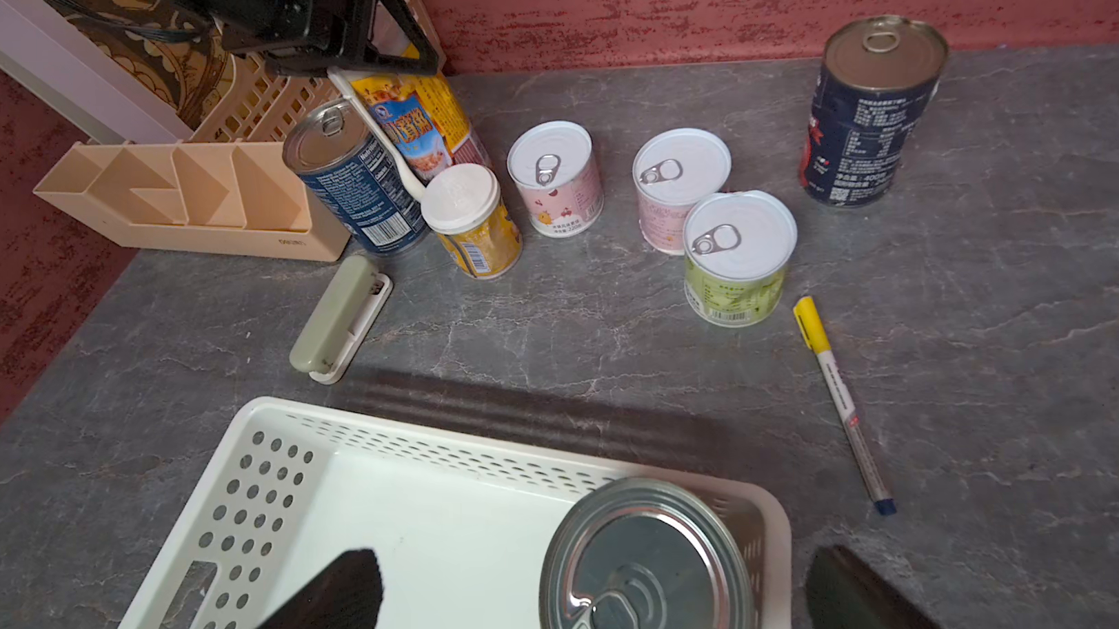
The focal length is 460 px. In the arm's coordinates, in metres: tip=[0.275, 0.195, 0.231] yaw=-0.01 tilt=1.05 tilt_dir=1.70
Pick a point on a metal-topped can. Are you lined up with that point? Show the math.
Metal-topped can: pixel (648, 609)
Where the gripper would land if lowered straight down: (650, 605)
Error right in the image: about -0.001 m
Error up in the image: about -0.001 m
Image right, in the arm's axes = (cos(yaw), sin(yaw)) = (cos(-0.01), sin(-0.01)) = (1.000, -0.010)
Image up, in the arm's axes = (-sin(yaw), cos(yaw)) = (0.010, 1.000)
Move = error right * image right + error up * image up = -0.001 * (1.000, -0.010) + (-0.001) * (0.010, 1.000) = (-0.001, -0.001) m
Goal = tip + move = (0.275, 0.195) + (-0.001, -0.001) = (0.274, 0.194) m
Length of the move = sqrt((-0.001)^2 + (-0.001)^2) = 0.001 m
Lined up (within 0.02 m)? 0.001 < 0.02, so yes
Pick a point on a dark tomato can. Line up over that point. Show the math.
Dark tomato can: pixel (864, 116)
Where the gripper would land if lowered straight down: (650, 605)
Error right in the image: about 0.160 m
Error up in the image: about 0.269 m
Image right, in the arm's axes = (cos(yaw), sin(yaw)) = (cos(-0.01), sin(-0.01)) = (1.000, -0.010)
Image up, in the arm's axes = (-sin(yaw), cos(yaw)) = (0.010, 1.000)
Move = error right * image right + error up * image up = 0.160 * (1.000, -0.010) + 0.269 * (0.010, 1.000) = (0.163, 0.267) m
Goal = tip + move = (0.275, 0.195) + (0.163, 0.267) = (0.438, 0.462) m
Length of the move = sqrt(0.163^2 + 0.267^2) = 0.313 m
Already lined up (within 0.02 m)? 0.313 >= 0.02, so no
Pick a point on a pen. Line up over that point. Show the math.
Pen: pixel (843, 401)
Where the gripper would land if lowered straight down: (650, 605)
Error right in the image: about 0.123 m
Error up in the image: about 0.111 m
Image right, in the arm's axes = (cos(yaw), sin(yaw)) = (cos(-0.01), sin(-0.01)) = (1.000, -0.010)
Image up, in the arm's axes = (-sin(yaw), cos(yaw)) = (0.010, 1.000)
Move = error right * image right + error up * image up = 0.123 * (1.000, -0.010) + 0.111 * (0.010, 1.000) = (0.124, 0.110) m
Goal = tip + move = (0.275, 0.195) + (0.124, 0.110) = (0.399, 0.305) m
Length of the move = sqrt(0.124^2 + 0.110^2) = 0.166 m
Already lined up (within 0.02 m)? 0.166 >= 0.02, so no
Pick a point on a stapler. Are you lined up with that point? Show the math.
Stapler: pixel (341, 320)
Where the gripper would land if lowered straight down: (650, 605)
Error right in the image: about -0.257 m
Error up in the image: about 0.198 m
Image right, in the arm's axes = (cos(yaw), sin(yaw)) = (cos(-0.01), sin(-0.01)) = (1.000, -0.010)
Image up, in the arm's axes = (-sin(yaw), cos(yaw)) = (0.010, 1.000)
Move = error right * image right + error up * image up = -0.257 * (1.000, -0.010) + 0.198 * (0.010, 1.000) = (-0.255, 0.201) m
Goal = tip + move = (0.275, 0.195) + (-0.255, 0.201) = (0.020, 0.396) m
Length of the move = sqrt((-0.255)^2 + 0.201^2) = 0.325 m
Lined up (within 0.02 m)? 0.325 >= 0.02, so no
